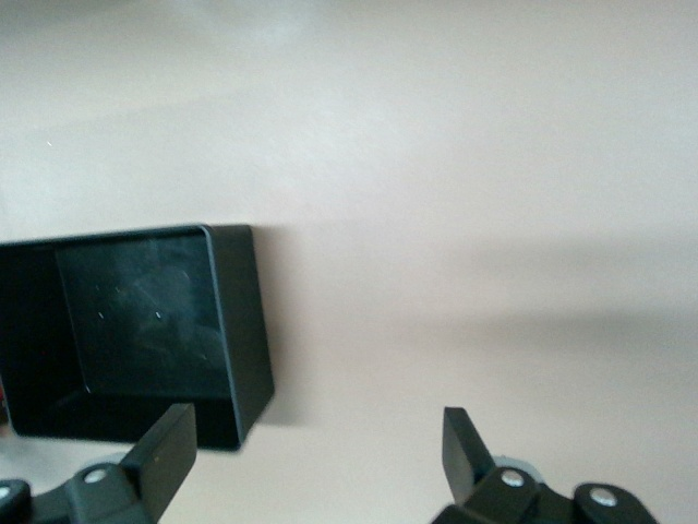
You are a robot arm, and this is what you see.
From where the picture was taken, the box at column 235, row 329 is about 425 mm away.
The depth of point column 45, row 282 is 545 mm.
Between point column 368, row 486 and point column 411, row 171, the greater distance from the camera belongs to point column 368, row 486.
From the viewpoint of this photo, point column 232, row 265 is 434 mm away.
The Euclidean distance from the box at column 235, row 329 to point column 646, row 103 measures 439 mm.
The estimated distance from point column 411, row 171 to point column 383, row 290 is 132 mm.
